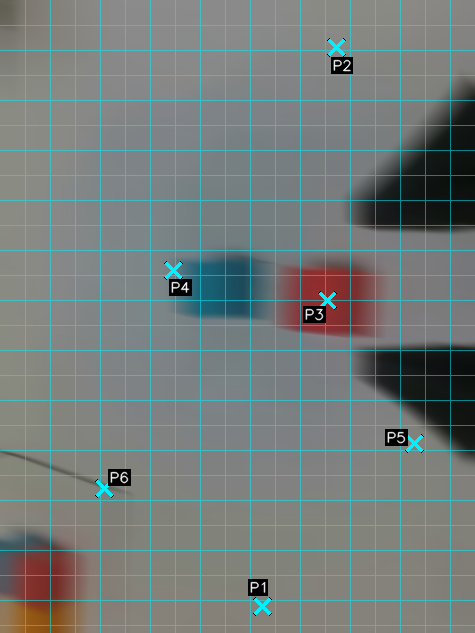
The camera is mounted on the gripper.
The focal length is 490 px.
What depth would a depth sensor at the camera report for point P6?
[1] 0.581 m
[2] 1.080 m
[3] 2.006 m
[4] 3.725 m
1
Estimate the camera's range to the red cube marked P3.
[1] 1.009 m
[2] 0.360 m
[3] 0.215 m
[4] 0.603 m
2
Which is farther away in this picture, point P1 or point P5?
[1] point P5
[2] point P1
2
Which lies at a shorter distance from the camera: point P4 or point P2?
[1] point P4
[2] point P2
2
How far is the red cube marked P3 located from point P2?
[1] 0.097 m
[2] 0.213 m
2
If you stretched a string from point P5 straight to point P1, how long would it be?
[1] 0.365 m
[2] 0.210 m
2
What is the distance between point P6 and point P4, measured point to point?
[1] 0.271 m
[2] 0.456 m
1
